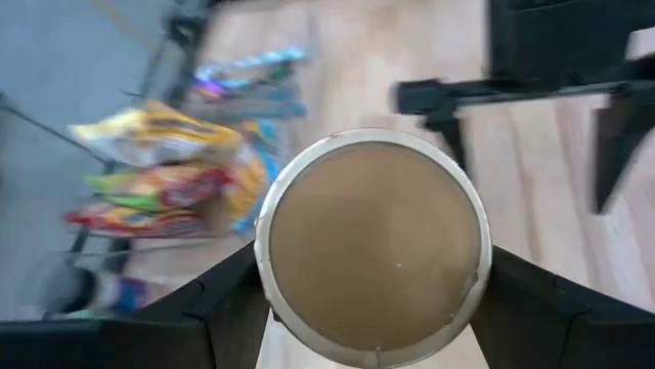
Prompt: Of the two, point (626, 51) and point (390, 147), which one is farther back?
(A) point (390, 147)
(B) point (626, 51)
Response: (B) point (626, 51)

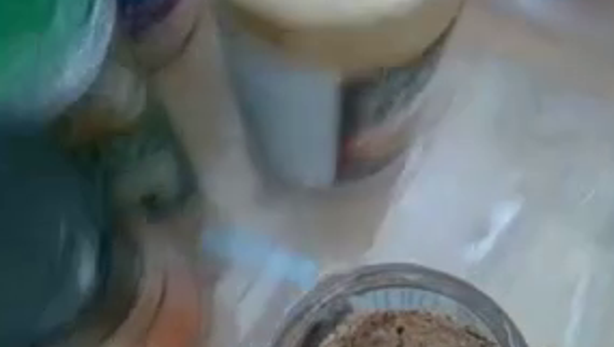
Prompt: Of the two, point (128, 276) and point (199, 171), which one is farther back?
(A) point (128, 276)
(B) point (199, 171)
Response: (B) point (199, 171)

